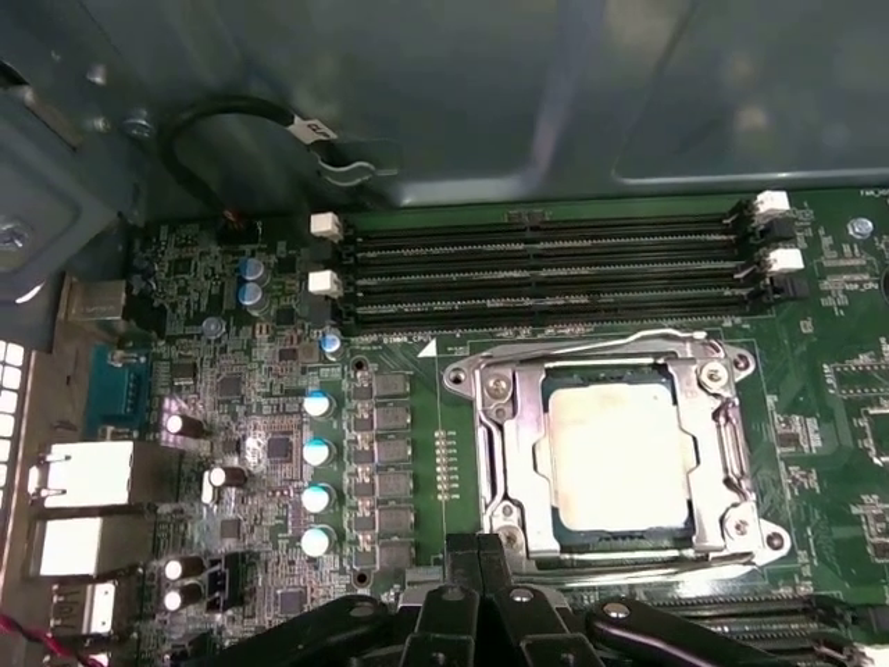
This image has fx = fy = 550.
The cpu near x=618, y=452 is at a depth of 16.7 cm.
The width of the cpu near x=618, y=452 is 4.4 cm.
